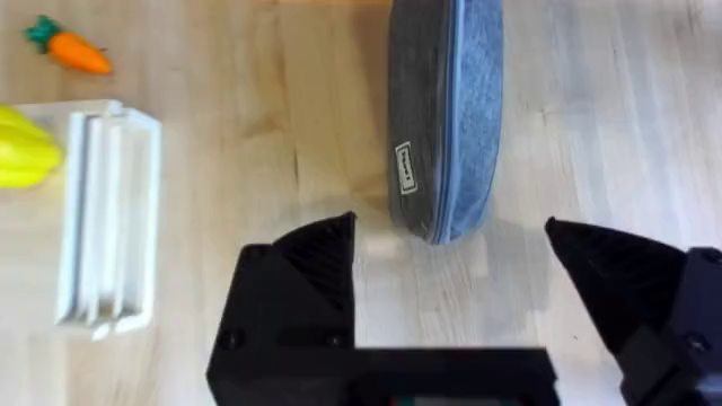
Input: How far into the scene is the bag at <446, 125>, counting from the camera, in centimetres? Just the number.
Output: 23.8
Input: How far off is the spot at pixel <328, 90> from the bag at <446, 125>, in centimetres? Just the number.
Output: 15.5
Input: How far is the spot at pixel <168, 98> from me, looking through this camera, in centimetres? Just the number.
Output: 37.9
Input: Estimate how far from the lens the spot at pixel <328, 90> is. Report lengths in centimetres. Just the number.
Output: 36.1
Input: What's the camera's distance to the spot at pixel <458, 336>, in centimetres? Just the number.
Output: 33.4
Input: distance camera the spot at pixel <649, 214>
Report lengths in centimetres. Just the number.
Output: 32.4
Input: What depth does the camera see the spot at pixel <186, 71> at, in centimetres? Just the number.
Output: 37.8
